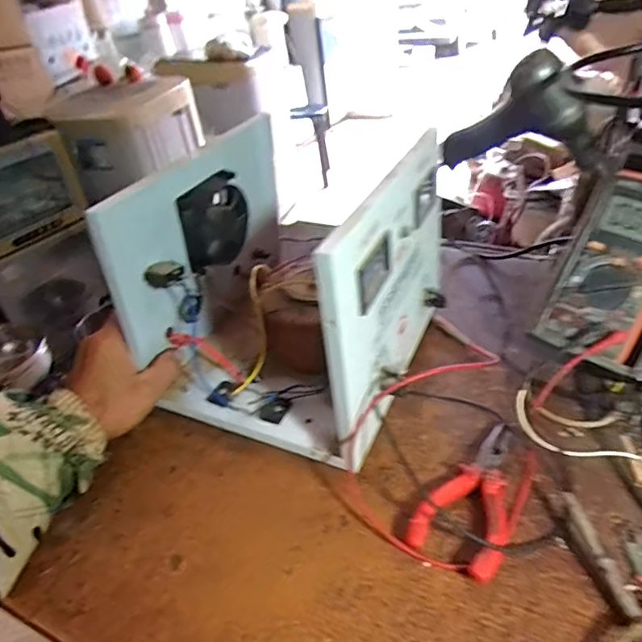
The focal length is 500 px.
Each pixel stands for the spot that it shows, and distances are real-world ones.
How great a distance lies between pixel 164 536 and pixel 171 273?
217 millimetres

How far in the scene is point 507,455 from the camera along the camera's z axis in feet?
1.389

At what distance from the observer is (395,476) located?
425 millimetres

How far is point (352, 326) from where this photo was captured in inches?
13.72

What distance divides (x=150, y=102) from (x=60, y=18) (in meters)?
0.378

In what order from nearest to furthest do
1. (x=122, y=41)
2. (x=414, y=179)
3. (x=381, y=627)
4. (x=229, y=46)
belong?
1. (x=381, y=627)
2. (x=414, y=179)
3. (x=229, y=46)
4. (x=122, y=41)

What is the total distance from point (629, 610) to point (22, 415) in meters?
0.444

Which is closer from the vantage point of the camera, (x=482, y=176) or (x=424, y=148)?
(x=424, y=148)

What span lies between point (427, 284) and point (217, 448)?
265 mm

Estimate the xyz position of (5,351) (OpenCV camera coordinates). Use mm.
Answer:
(-902, 86, 1428)

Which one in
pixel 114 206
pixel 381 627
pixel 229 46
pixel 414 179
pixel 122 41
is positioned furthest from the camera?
pixel 122 41

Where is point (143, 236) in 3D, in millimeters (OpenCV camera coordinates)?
(-146, -69, 410)

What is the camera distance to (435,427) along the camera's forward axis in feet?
1.514

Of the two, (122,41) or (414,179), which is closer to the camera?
(414,179)

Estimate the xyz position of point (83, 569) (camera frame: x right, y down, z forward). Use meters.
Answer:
(-0.178, 0.187, 0.375)

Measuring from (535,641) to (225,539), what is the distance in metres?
0.226

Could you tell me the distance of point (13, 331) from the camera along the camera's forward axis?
1.496 meters

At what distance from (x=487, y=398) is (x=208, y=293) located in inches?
12.07

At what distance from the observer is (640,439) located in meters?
0.435

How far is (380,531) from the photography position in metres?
0.388

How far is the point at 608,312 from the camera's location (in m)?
0.468

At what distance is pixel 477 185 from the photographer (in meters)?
2.437

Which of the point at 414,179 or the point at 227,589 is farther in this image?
the point at 414,179
